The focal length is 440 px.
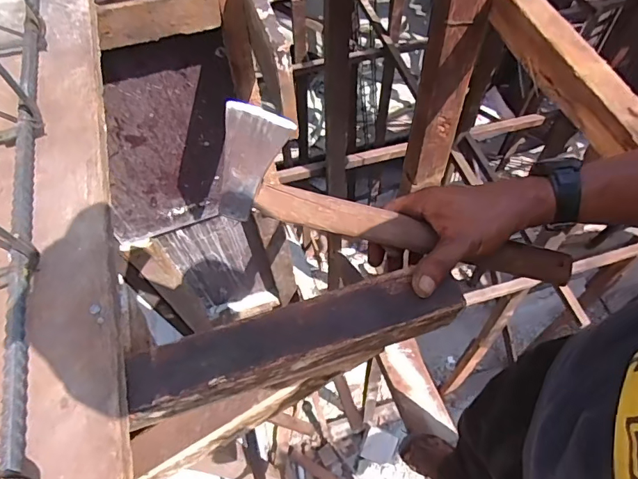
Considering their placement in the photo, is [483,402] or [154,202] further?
[154,202]

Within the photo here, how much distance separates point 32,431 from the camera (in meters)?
0.299

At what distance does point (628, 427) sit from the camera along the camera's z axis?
32.3 centimetres

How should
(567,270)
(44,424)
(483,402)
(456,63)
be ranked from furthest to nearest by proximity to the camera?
1. (483,402)
2. (456,63)
3. (567,270)
4. (44,424)

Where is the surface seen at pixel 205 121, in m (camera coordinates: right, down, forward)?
(-0.222, -0.231, 0.866)

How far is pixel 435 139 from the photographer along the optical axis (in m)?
0.807

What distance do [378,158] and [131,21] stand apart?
1.275 metres

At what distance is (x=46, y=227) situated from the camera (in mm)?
387

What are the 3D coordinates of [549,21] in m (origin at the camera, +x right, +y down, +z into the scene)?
(0.272, -0.258, 0.522)

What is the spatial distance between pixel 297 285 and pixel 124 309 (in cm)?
117.5

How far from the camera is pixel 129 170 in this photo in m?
0.896

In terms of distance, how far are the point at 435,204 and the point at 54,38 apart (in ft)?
1.552

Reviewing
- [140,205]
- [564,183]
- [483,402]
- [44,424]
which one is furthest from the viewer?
[140,205]

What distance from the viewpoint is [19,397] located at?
284 millimetres

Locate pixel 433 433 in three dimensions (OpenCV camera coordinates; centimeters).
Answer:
(31.3, 53.1, 121.2)

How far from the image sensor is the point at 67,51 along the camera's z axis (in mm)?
499

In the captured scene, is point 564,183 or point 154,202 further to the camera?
point 154,202

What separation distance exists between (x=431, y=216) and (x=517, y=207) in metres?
0.072

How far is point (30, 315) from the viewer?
1.136ft

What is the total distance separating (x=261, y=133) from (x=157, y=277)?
91.6cm

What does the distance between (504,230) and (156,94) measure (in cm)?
65.0

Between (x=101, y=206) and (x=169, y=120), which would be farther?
(x=169, y=120)

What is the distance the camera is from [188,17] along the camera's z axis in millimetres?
641
